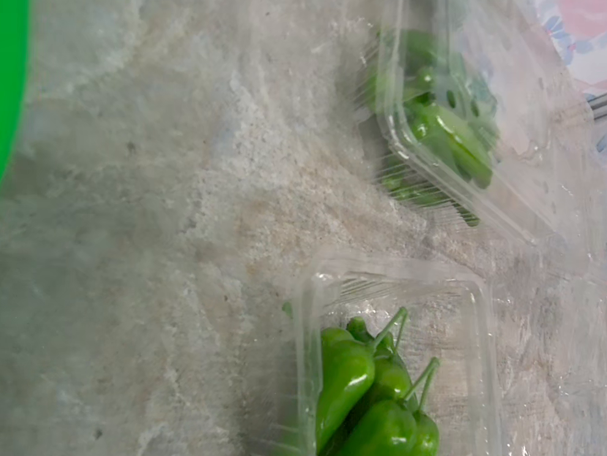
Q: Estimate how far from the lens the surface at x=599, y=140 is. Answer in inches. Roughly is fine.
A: Close to 28 in.
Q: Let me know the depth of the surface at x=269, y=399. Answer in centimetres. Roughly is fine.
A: 18 cm.
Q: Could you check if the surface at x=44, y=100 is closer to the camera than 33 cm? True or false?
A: True
